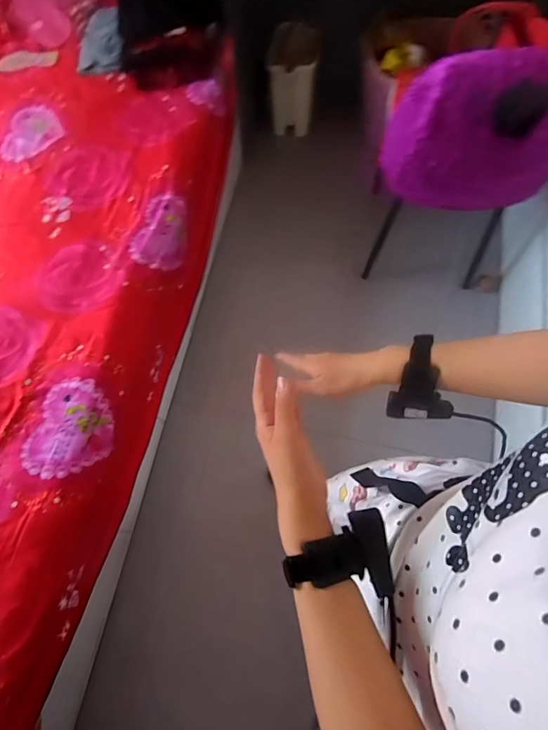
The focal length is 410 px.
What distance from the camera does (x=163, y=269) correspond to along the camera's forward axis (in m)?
1.117

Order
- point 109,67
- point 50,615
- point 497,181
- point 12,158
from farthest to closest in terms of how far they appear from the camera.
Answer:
point 109,67 → point 12,158 → point 497,181 → point 50,615

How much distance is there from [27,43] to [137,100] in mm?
589

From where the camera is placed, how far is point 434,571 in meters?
0.332

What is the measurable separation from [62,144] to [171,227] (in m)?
0.535

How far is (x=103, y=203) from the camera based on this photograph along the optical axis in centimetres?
120.4

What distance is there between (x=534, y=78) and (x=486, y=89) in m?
0.072

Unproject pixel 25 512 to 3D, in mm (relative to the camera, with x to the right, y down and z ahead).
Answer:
(-563, 333, 819)

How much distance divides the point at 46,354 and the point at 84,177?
0.579 meters

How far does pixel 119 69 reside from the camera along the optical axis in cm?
139.1

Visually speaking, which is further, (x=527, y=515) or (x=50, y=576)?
(x=50, y=576)

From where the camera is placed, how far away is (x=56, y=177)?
1195 mm

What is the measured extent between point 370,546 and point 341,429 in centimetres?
101.6

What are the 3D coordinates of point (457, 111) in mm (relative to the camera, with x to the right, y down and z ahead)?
(342, -488, 878)

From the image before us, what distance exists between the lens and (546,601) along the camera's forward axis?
20.2 cm

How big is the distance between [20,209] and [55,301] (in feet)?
1.223

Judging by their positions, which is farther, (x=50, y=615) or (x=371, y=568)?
(x=50, y=615)

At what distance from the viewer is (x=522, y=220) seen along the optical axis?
148.1cm

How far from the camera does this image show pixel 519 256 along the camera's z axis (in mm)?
1494

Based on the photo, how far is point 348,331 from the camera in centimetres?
178.5

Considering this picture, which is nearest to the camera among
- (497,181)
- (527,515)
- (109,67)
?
(527,515)

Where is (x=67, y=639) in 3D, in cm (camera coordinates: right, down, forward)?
(-47.5, 62.5, 82.3)

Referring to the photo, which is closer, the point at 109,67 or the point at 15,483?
the point at 15,483
